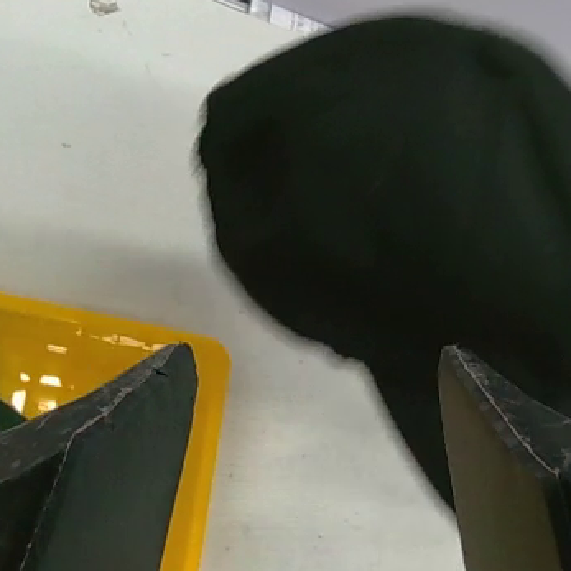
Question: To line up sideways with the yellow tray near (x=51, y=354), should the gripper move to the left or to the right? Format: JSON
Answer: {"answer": "left"}

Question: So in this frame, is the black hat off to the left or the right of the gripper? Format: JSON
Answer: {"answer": "right"}

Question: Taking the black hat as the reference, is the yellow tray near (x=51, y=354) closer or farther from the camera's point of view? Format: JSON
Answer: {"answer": "farther"}

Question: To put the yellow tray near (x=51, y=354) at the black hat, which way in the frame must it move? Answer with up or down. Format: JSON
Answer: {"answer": "up"}

